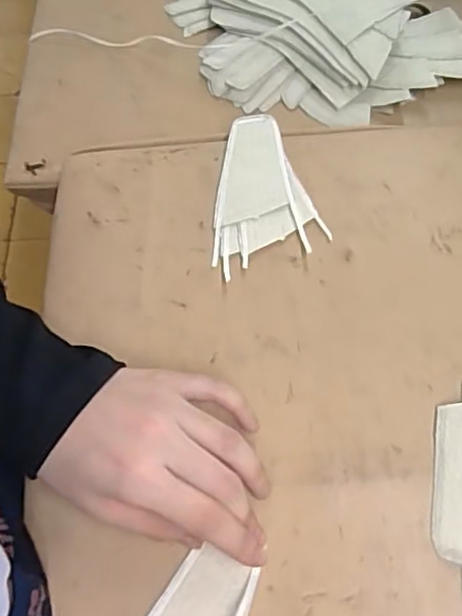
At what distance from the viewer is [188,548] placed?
35.7 cm

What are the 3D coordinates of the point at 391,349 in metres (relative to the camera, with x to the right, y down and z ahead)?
(0.104, 0.026, 0.379)

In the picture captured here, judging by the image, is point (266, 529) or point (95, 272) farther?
point (95, 272)

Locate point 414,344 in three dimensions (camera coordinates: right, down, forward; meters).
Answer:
(0.118, 0.023, 0.377)

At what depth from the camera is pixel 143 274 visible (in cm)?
41.2

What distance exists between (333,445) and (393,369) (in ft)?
0.20

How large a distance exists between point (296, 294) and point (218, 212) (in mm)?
80

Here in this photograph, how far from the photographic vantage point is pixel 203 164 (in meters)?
0.43

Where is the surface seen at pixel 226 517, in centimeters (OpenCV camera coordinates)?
(0.0, 10.3, 32.2)

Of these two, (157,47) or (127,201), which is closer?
(127,201)

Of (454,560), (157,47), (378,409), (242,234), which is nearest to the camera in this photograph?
(454,560)

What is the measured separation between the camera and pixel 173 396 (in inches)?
13.58

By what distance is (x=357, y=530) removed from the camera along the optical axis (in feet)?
1.14

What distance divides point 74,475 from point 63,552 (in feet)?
0.20

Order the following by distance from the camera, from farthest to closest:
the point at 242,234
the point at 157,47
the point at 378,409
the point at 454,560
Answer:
the point at 157,47 > the point at 242,234 > the point at 378,409 > the point at 454,560

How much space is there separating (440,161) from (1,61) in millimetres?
1281

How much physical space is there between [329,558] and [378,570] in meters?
0.03

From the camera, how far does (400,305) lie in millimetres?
385

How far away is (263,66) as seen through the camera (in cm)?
46.8

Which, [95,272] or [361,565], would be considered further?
[95,272]

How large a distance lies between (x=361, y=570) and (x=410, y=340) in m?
0.13

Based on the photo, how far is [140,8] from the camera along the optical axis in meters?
0.53

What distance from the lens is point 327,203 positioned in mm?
406
